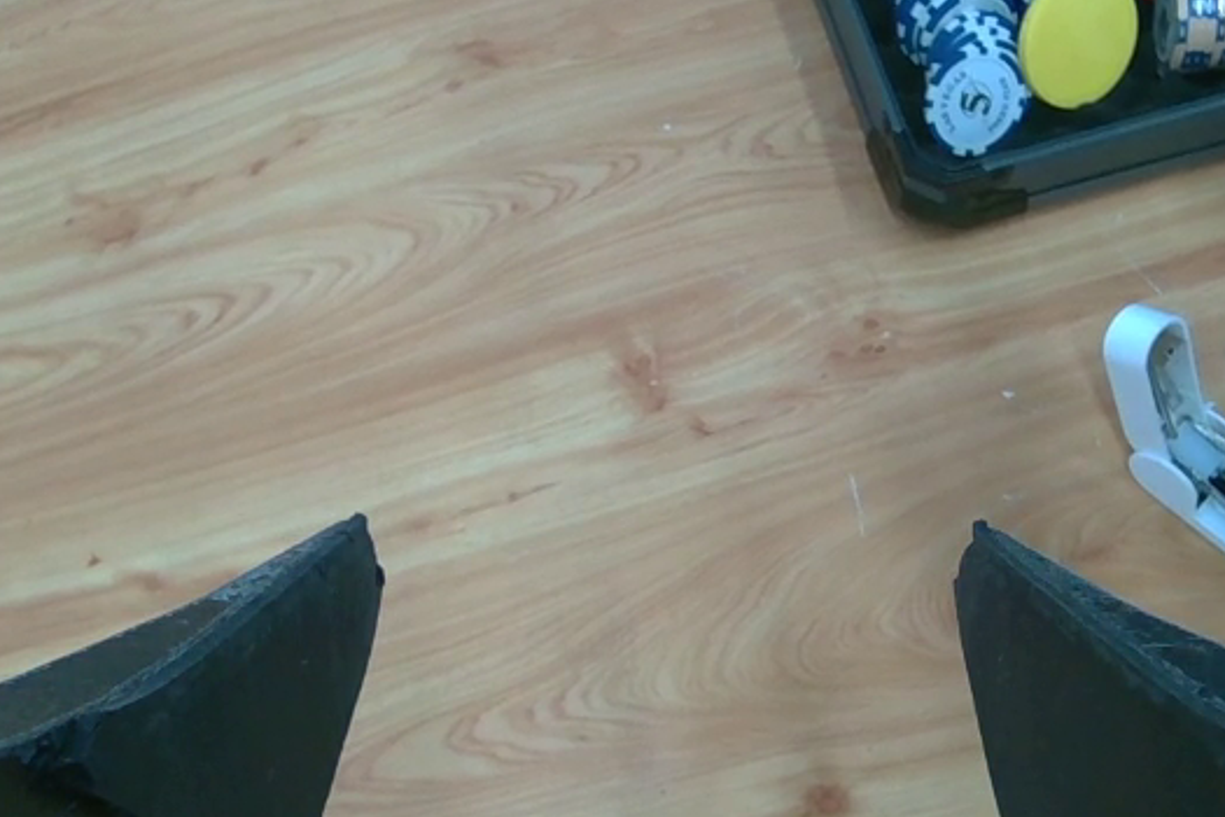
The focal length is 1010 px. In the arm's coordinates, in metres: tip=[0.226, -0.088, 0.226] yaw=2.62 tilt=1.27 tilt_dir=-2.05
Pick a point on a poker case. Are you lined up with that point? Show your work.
Poker case: pixel (1170, 122)
Going straight down, the gripper lands at: (754, 708)
Gap right in the picture ~ 0.155 m
Gap up in the picture ~ 0.195 m
Picture right, in the arm's axes = (cos(yaw), sin(yaw)) = (cos(2.62), sin(2.62)) = (-0.867, 0.498)
Picture up, in the arm's axes = (-sin(yaw), cos(yaw)) = (-0.498, -0.867)
Move = gap right * picture right + gap up * picture up = 0.155 * (-0.867, 0.498) + 0.195 * (-0.498, -0.867) = (-0.231, -0.092) m
Goal = tip + move = (0.226, -0.088) + (-0.231, -0.092) = (-0.005, -0.180) m
Length of the move = sqrt((-0.231)**2 + (-0.092)**2) = 0.249 m
Lined up (within 0.02 m)? 0.249 >= 0.02, so no
